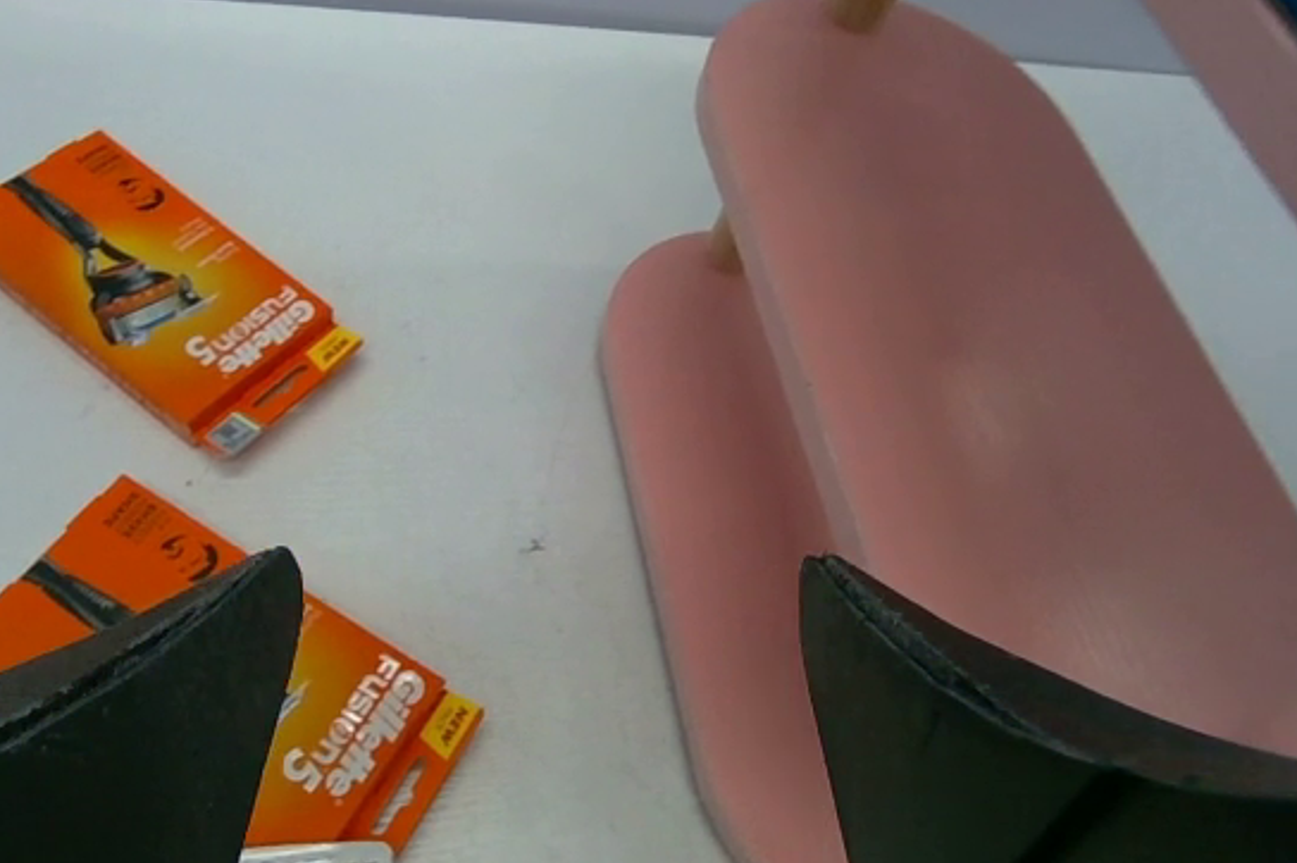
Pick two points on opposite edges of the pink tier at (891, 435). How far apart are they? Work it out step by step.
True size ≈ 24.9 cm
Endpoints: (640, 524), (1186, 331)
Size in pixels = √((1186 - 640)² + (524 - 331)²) = 579 px
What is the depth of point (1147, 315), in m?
0.371
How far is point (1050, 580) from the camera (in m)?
0.297
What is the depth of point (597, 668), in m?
0.450
